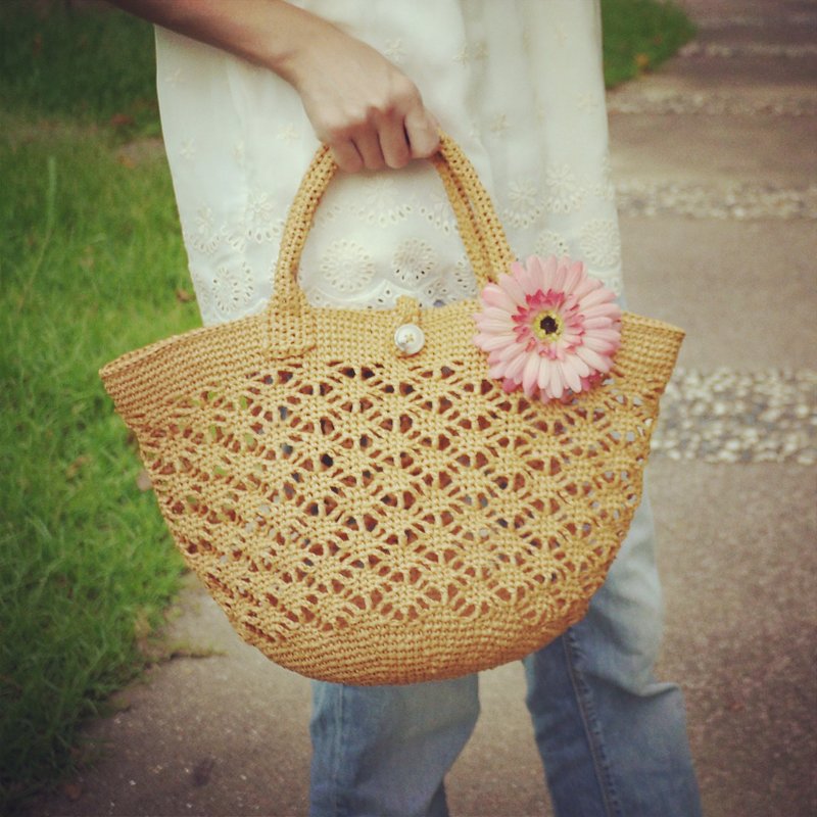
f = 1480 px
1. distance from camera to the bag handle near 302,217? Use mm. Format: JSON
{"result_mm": 1008}
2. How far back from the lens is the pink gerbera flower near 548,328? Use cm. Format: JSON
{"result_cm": 104.2}
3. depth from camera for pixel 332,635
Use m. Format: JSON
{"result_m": 1.010}
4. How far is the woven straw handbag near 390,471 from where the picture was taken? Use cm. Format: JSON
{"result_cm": 101.4}
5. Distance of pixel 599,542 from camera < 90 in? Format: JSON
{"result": true}
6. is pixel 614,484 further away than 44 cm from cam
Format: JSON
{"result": true}
